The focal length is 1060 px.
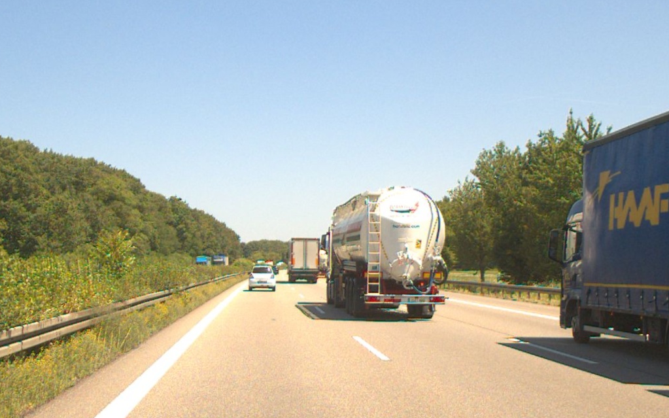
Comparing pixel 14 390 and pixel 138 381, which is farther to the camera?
pixel 138 381

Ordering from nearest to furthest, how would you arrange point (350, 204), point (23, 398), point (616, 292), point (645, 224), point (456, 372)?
point (23, 398) < point (456, 372) < point (645, 224) < point (616, 292) < point (350, 204)

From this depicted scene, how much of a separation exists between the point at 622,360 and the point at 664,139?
141 inches

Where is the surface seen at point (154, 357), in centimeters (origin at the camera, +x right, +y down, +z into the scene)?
(-296, 232, 1717)

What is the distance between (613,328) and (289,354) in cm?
657

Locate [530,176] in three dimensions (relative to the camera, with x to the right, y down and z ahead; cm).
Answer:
(1374, -213, 7524)

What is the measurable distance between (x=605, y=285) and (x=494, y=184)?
59.7 m

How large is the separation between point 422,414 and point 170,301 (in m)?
21.3

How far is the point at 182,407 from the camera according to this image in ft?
37.0

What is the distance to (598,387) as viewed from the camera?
13.8 meters

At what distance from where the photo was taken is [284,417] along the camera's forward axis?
10595 mm

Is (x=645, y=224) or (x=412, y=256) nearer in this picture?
(x=645, y=224)

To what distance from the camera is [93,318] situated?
18.7 meters

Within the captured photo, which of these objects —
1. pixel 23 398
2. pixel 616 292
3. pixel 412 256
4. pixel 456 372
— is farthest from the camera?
pixel 412 256

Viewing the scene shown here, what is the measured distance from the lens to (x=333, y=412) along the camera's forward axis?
11024mm

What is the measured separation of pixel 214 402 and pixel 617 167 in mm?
11055

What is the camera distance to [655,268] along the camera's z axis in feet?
59.1

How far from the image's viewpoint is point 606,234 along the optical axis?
20.5m

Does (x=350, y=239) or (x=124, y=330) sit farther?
(x=350, y=239)

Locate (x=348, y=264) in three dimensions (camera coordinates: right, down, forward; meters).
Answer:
(0.48, 1.83, 36.33)

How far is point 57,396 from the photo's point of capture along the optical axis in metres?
12.0

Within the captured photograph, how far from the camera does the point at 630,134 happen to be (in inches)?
770

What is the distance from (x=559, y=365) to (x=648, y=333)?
593 centimetres
